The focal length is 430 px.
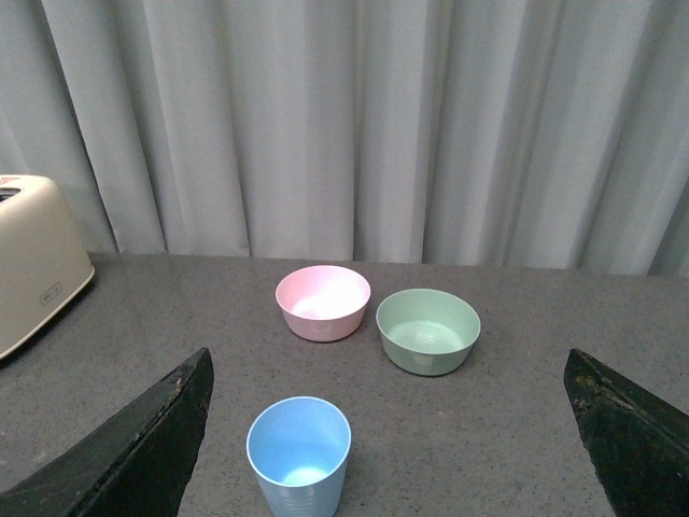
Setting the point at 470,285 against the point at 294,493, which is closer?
the point at 294,493

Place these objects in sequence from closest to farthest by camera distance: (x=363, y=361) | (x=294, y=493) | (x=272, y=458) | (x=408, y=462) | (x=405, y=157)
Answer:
(x=294, y=493), (x=272, y=458), (x=408, y=462), (x=363, y=361), (x=405, y=157)

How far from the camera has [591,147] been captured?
60.9 cm

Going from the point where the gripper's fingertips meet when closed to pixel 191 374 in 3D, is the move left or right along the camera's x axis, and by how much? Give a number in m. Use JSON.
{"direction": "left", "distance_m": 0.039}

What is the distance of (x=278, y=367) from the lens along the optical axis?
49.5 cm

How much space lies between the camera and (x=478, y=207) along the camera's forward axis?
66.3 cm

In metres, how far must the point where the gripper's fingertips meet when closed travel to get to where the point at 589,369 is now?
0.04

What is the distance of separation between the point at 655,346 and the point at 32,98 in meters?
0.88

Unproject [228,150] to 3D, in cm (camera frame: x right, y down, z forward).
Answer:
(-17.2, -16.8, 63.2)

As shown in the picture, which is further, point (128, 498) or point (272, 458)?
point (272, 458)

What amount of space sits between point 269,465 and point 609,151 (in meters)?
0.61

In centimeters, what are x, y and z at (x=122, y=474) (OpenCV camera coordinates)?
(-3.4, 3.3, 6.6)

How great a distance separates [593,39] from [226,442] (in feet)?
2.14

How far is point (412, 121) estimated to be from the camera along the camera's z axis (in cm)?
58.8

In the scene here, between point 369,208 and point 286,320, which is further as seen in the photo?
point 369,208

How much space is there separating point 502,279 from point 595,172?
205mm

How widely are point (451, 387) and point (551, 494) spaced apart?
137mm

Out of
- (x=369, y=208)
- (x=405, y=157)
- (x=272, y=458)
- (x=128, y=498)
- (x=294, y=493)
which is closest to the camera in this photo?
(x=128, y=498)

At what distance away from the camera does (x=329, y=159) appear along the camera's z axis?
24.49 inches

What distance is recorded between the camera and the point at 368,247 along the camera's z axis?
28.64 inches

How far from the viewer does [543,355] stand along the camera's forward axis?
20.21 inches

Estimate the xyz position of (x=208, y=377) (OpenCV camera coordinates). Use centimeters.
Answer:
(-3.1, 2.6, 9.7)

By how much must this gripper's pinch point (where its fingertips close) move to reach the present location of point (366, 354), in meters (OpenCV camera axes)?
(0.018, 0.086, 0.413)

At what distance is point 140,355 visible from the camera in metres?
0.51

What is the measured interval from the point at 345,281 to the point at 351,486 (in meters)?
0.28

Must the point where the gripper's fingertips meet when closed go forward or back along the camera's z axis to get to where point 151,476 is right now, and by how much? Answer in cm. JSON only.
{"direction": "back", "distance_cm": 2.7}

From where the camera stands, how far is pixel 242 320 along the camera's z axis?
57.1 cm
